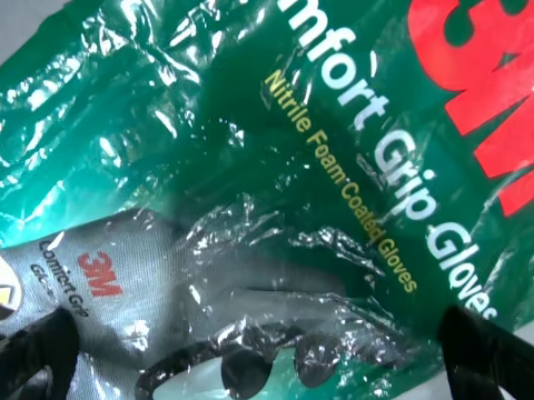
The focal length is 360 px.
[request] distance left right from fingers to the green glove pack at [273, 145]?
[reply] Right 0.003 meters
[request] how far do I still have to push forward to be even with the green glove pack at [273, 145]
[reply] 0.008 meters
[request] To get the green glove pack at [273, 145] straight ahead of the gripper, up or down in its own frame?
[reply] Up
